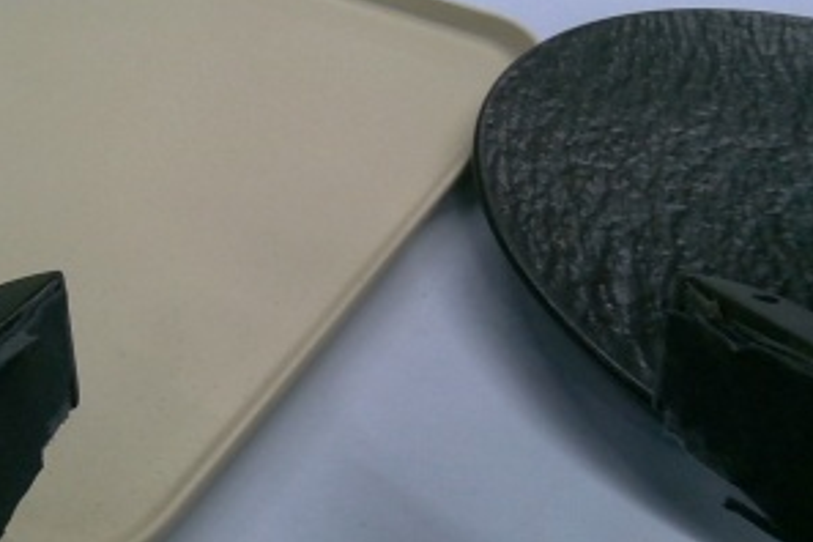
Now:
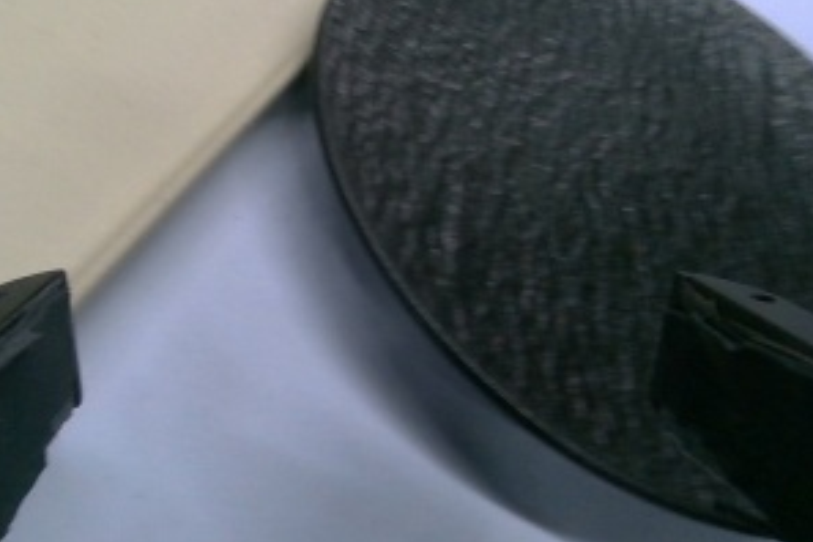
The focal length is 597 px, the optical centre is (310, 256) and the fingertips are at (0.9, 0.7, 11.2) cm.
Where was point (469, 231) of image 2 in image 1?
[642, 287]
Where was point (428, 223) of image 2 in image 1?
[598, 281]
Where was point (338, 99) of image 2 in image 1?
[499, 187]
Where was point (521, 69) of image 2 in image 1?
[675, 142]
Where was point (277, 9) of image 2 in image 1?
[438, 127]
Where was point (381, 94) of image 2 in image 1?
[539, 179]
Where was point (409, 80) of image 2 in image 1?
[563, 165]
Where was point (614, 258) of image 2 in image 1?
out of view
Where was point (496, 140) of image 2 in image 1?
[659, 207]
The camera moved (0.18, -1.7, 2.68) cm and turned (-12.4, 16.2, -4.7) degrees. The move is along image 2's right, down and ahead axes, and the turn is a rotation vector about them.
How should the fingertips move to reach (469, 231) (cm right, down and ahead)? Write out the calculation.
In image 1: (642, 287)
Lens distortion: small
With the camera's turn undone = (642, 287) rotated by (12.4, -16.2, 4.7) degrees = (450, 178)
Parallax in y = 178 − 231 = -53 px
Pixels from centre = 178 − 256 = -78 px
Depth = (focal length × move down − pixels from centre × move ahead) / parallax = (597 × (-1.7) − (-78) × 2.68) / (-53) = (-1014.9 − (-209.04)) / (-53) = -805.86 / (-53) = 15.2 cm
Right of the camera = (x − centre x) × depth / focal length = (469 − 310) × 15.2 / 597 = 4.0 cm
Down from the camera = (y − centre y) × depth / focal length = (231 − 256) × 15.2 / 597 = -0.6 cm
From the fingertips = (right, down, depth) − fingertips = (4.0, -0.6, 15.2) − (0.9, 0.7, 11.2) = (3.1, -1.3, 4.0) cm
If I closed now, would that point be between the fingertips? no
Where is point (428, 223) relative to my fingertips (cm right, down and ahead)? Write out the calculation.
In image 1: (598, 281)
Lens distortion: small
With the camera's turn undone = (598, 281) rotated by (12.4, -16.2, 4.7) degrees = (414, 169)
Parallax in y = 169 − 223 = -54 px
Pixels from centre = 169 − 256 = -87 px
Depth = (focal length × move down − pixels from centre × move ahead) / parallax = (597 × (-1.7) − (-87) × 2.68) / (-54) = (-1014.9 − (-233.16)) / (-54) = -781.74 / (-54) = 14.5 cm
Right of the camera = (x − centre x) × depth / focal length = (428 − 310) × 14.5 / 597 = 2.9 cm
Down from the camera = (y − centre y) × depth / focal length = (223 − 256) × 14.5 / 597 = -0.8 cm
From the fingertips = (right, down, depth) − fingertips = (2.9, -0.8, 14.5) − (0.9, 0.7, 11.2) = (2.0, -1.5, 3.3) cm
If I closed now, would that point be between the fingertips? no
